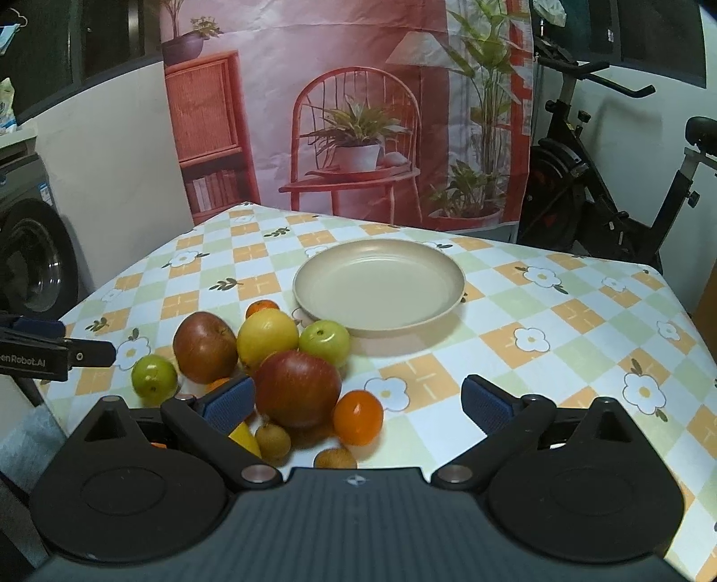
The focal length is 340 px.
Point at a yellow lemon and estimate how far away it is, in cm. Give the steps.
Location: (268, 338)
Opposite edges: (237, 351), (293, 321)
Size in pixels = √((293 − 237)² + (351 − 321)²) = 64 px
True size ≈ 5.6 cm
Distance = focal length × true size ÷ size in pixels = 340 × 5.6 ÷ 64 = 29.7 cm
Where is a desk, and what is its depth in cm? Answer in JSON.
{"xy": [560, 314], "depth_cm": 34.2}
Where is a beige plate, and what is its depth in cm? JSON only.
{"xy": [381, 287], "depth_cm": 40.3}
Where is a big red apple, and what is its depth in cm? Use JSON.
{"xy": [297, 388], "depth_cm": 22.1}
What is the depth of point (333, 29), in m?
0.723
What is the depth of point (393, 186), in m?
1.058
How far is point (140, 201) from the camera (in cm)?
106.3
